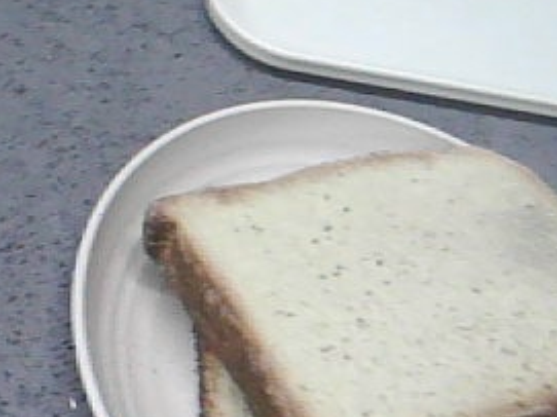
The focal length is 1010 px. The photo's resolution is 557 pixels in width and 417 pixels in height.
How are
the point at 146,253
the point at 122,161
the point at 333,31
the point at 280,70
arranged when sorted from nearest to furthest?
the point at 146,253 → the point at 122,161 → the point at 280,70 → the point at 333,31

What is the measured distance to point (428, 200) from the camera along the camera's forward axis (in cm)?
32.3

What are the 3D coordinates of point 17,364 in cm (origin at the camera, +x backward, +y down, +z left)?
(-29.0, 4.5, 7.6)

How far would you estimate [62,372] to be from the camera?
293 mm

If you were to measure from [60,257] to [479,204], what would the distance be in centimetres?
13.6

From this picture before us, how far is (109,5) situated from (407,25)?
0.455ft

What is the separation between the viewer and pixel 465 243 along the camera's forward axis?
12.34 inches

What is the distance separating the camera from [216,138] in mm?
344

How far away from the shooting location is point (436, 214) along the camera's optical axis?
32.0 centimetres

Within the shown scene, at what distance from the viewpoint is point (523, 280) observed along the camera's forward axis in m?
0.307

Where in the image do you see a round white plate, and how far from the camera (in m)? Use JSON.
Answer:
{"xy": [138, 374], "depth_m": 0.295}

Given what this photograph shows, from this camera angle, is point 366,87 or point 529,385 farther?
point 366,87

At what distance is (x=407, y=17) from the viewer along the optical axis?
46.6 cm

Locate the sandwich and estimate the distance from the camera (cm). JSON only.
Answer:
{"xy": [401, 344], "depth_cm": 27.5}

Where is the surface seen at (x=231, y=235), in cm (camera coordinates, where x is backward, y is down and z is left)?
(-29.0, 0.8, 1.4)

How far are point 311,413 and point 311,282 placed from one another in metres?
0.045

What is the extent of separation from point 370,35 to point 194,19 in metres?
0.082

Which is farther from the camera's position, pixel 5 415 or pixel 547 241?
pixel 547 241

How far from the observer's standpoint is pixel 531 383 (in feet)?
0.907
